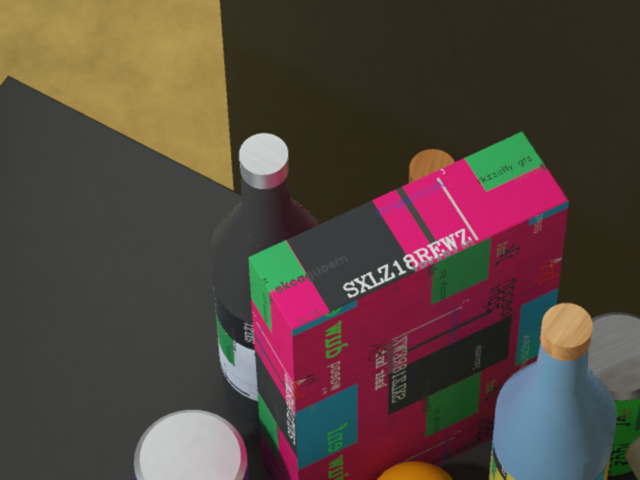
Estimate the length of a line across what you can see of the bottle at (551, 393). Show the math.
Real size: about 6.9 cm
Endpoints: (502, 389), (613, 399)
Size in the image = sqrt((613 - 502)^2 + (399 - 389)^2) = 111 px
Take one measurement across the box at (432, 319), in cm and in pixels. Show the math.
Real size: about 22.6 cm
Endpoints: (258, 400), (561, 260)
Size in the image = sqrt((561 - 258)^2 + (400 - 260)^2) = 334 px
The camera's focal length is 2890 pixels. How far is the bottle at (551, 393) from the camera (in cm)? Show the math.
Depth = focal length * real size / size in the image = 2890 * 6.9 / 111 = 179.6 cm
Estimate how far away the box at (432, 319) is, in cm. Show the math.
Depth = focal length * real size / size in the image = 2890 * 22.6 / 334 = 195.6 cm
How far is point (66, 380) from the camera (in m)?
2.041
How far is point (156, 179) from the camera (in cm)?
212.5
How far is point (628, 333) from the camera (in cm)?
191.6
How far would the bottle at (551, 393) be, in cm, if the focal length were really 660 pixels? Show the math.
Depth = focal length * real size / size in the image = 660 * 6.9 / 111 = 41.0 cm
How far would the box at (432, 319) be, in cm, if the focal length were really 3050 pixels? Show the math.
Depth = focal length * real size / size in the image = 3050 * 22.6 / 334 = 206.4 cm
